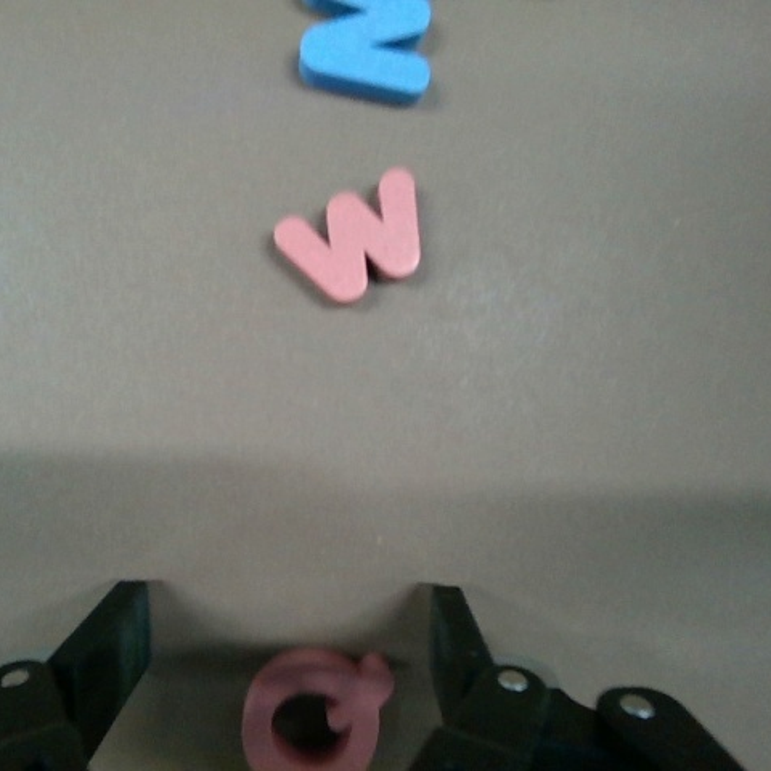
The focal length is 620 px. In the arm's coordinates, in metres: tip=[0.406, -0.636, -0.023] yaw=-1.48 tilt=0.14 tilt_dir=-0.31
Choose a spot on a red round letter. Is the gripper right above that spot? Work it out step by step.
Red round letter: at (317, 717)
Where the gripper would land: (290, 627)
Offset right in the picture ≈ 0.006 m
Offset up in the picture ≈ -0.013 m
Picture right, in the arm's axes = (cos(yaw), sin(yaw)) = (cos(-1.48), sin(-1.48)) = (0.091, -0.996)
Picture up, in the arm's axes = (-sin(yaw), cos(yaw)) = (0.996, 0.091)
Move = offset right * picture right + offset up * picture up = 0.006 * (0.091, -0.996) + (-0.013) * (0.996, 0.091) = (-0.012, -0.007) m
Goal = tip + move = (0.406, -0.636) + (-0.012, -0.007) = (0.394, -0.643) m
Length of the move = sqrt((-0.012)^2 + (-0.007)^2) = 0.014 m
Lined up (within 0.02 m)? 0.014 < 0.02, so yes
